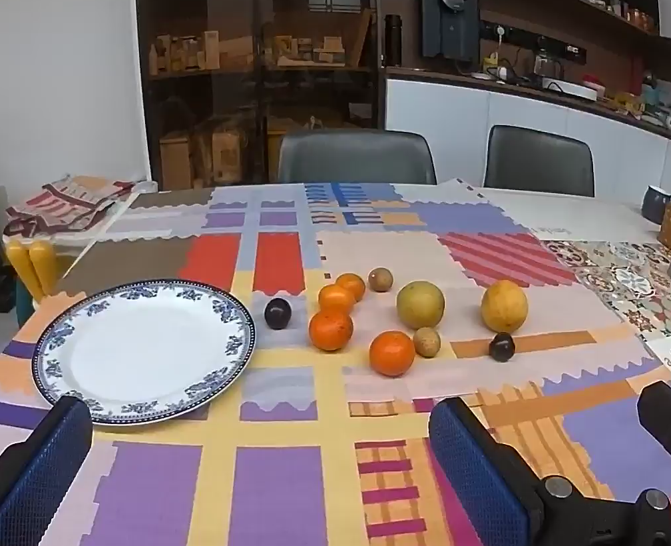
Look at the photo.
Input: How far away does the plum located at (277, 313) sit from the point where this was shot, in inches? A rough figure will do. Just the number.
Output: 16
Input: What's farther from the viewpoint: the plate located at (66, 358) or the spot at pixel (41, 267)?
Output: spot at pixel (41, 267)
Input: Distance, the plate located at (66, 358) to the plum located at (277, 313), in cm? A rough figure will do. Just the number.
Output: 22
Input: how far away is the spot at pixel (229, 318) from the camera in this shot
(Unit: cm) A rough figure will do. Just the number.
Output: 40
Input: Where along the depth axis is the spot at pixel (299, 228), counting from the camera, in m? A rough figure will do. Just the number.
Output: 0.65
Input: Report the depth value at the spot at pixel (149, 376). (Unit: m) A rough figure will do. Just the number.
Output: 0.33
